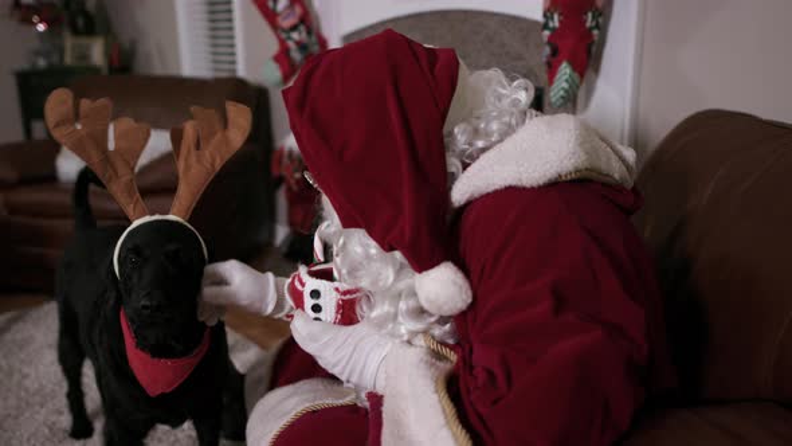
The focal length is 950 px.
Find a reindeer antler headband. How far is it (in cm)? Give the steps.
Pixel: (133, 140)
Edges: (53, 135), (222, 164)
Span in the image = sqrt((222 - 53)^2 + (164 - 135)^2) = 171 px
Actual span ≈ 30.1 cm
Depth = focal length * actual span / span in the image = 950 * 30.1 / 171 = 167.2 cm
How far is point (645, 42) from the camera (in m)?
2.19
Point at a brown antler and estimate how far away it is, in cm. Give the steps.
Pixel: (98, 144)
Edges: (57, 90), (148, 212)
Span in the image = sqrt((148 - 57)^2 + (212 - 90)^2) = 152 px
Actual span ≈ 26.6 cm
Depth = focal length * actual span / span in the image = 950 * 26.6 / 152 = 166.2 cm
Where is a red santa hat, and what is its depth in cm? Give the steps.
Pixel: (385, 151)
Edges: (351, 43), (442, 315)
Span in the image = sqrt((442 - 351)^2 + (315 - 43)^2) = 287 px
Actual span ≈ 40.6 cm
Depth = focal length * actual span / span in the image = 950 * 40.6 / 287 = 134.4 cm
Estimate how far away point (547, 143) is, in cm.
129.0
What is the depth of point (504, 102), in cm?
145.6
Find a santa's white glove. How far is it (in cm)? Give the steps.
Pixel: (345, 349)
Edges: (291, 323), (384, 374)
Span in the image = sqrt((384 - 291)^2 + (374 - 323)^2) = 106 px
Actual span ≈ 17.3 cm
Depth = focal length * actual span / span in the image = 950 * 17.3 / 106 = 155.0 cm
